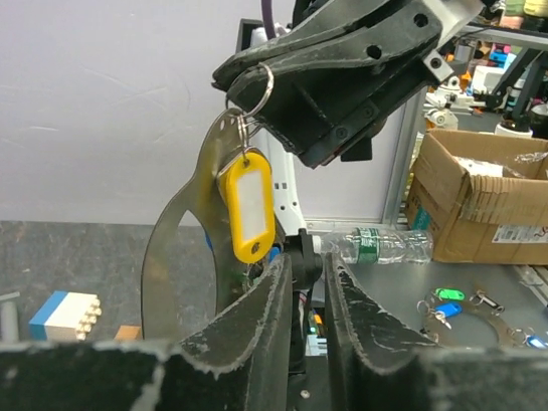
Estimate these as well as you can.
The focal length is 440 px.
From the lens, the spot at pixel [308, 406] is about 19.9 inches away.
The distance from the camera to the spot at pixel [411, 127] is 31.8 inches.
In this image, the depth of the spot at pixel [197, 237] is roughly 32.1 inches.
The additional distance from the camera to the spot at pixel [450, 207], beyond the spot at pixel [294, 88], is 20.5 inches.
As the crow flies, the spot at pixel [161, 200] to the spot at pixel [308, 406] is 19.8 inches.
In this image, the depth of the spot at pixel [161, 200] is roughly 33.9 inches.
